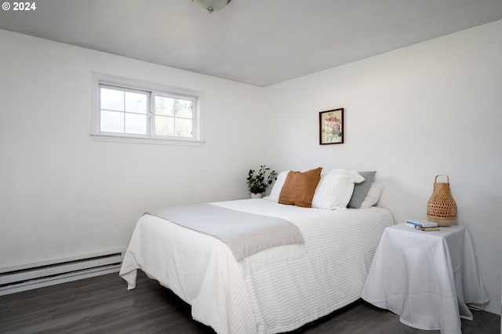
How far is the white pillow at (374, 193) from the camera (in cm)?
313.3
